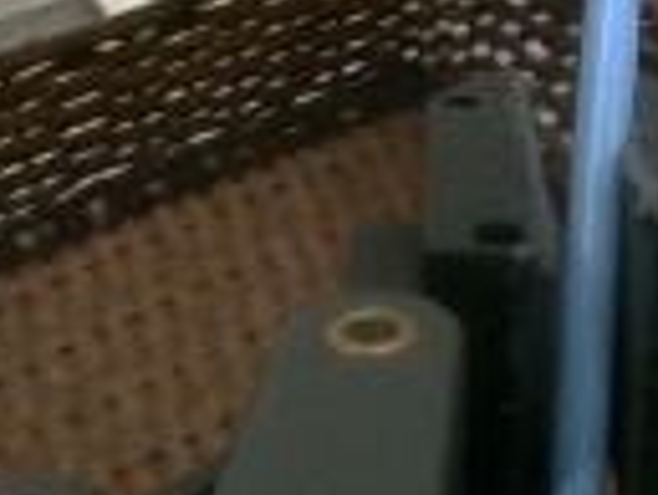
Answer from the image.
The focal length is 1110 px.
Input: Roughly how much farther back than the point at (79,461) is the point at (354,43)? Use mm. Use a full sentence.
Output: The depth gap between the point at (79,461) and the farther point at (354,43) is 99 millimeters.
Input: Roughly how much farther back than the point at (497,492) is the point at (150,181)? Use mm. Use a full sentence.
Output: The depth gap between the point at (497,492) and the farther point at (150,181) is 326 millimeters.
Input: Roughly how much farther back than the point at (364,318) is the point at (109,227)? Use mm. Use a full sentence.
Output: The depth gap between the point at (364,318) and the farther point at (109,227) is 317 millimeters.
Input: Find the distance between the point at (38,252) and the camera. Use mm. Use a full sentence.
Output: From the look of it, the point at (38,252) is 392 millimeters from the camera.
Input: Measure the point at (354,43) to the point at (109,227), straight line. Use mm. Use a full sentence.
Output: The estimated distance from the point at (109,227) to the point at (354,43) is 115 millimeters.
